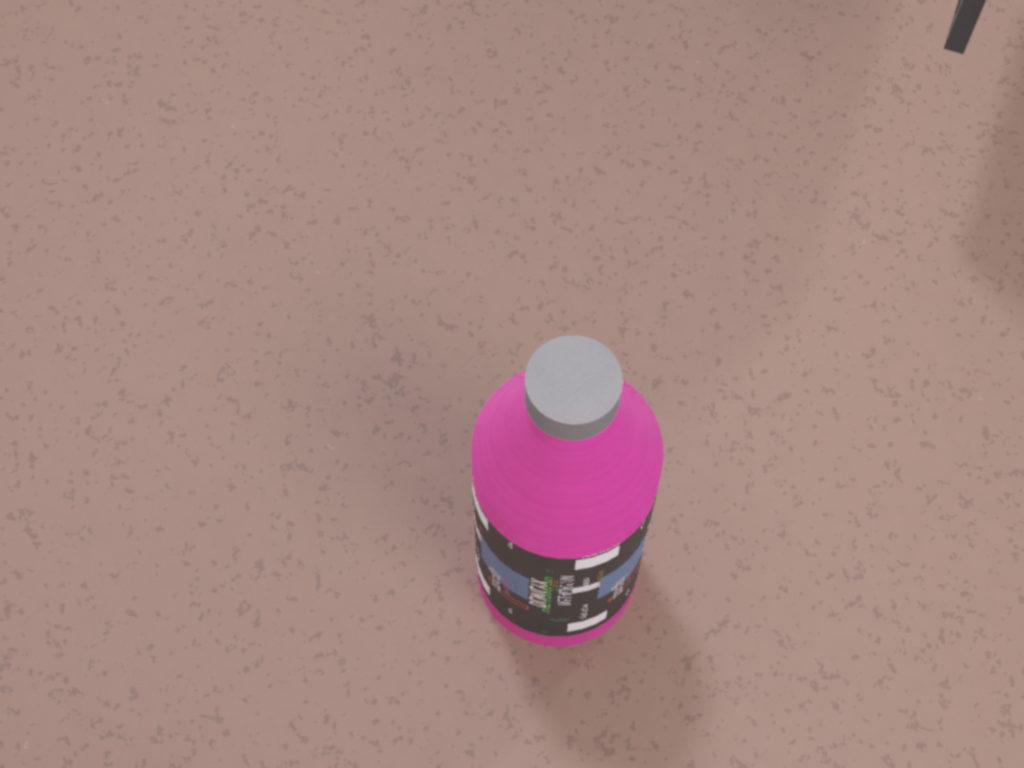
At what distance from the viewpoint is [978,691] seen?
653 millimetres

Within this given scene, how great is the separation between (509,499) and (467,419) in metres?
0.163

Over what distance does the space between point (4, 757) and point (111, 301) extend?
0.200 meters

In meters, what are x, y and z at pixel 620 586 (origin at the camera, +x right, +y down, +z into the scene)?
(0.041, 0.076, 0.616)

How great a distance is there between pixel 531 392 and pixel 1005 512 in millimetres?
274

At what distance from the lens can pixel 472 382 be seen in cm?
70.8

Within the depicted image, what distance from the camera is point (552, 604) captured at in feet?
1.994

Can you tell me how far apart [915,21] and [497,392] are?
0.349 meters

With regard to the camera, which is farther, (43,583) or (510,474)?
(43,583)

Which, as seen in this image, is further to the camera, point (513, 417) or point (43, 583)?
point (43, 583)

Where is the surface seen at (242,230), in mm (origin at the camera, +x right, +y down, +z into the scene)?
(-121, -69, 739)

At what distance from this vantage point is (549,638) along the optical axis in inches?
25.57

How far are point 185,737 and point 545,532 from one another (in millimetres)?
195

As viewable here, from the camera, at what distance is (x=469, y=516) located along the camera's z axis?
683 mm

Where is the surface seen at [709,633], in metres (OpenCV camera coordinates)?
(0.079, 0.100, 0.663)

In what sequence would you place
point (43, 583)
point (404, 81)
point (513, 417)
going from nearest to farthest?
1. point (513, 417)
2. point (43, 583)
3. point (404, 81)

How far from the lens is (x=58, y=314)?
0.721 meters

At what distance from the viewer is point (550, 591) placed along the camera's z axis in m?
0.594

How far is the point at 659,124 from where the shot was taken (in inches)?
30.03

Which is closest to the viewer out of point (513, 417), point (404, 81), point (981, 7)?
point (513, 417)

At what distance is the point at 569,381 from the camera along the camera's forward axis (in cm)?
50.4

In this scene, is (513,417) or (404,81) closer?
(513,417)

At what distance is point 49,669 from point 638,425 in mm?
272
